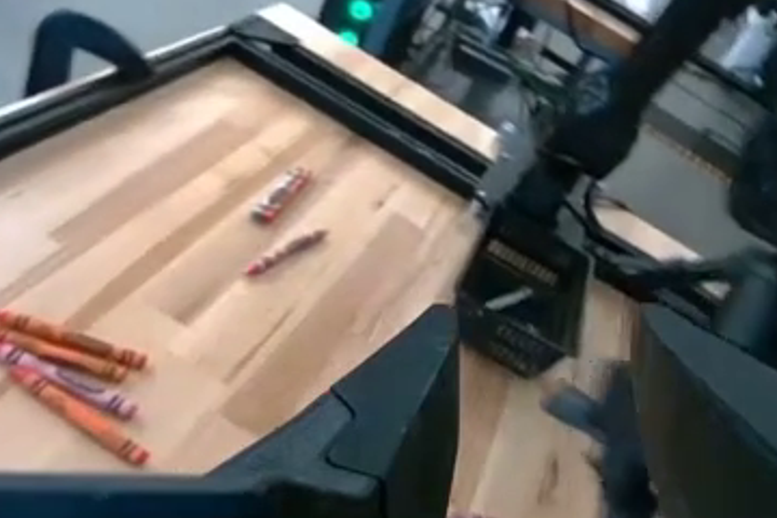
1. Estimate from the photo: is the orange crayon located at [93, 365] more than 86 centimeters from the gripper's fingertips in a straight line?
No.
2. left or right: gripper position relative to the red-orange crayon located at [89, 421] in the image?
right
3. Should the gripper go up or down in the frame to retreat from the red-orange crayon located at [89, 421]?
up
